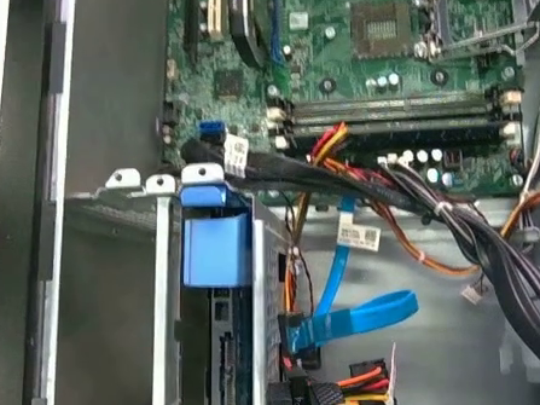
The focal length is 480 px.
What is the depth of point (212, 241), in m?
0.19
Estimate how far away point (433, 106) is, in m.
0.31
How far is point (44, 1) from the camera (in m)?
0.20
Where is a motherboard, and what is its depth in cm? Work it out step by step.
Position in the image: (392, 32)
Edges: (168, 46), (521, 62)
Apparent size = √((521 - 168)² + (62 - 46)²) = 353 px
Physical size ≈ 24.7 cm
Distance = focal length · physical size / apparent size = 480 · 24.7 / 353 = 33.6 cm
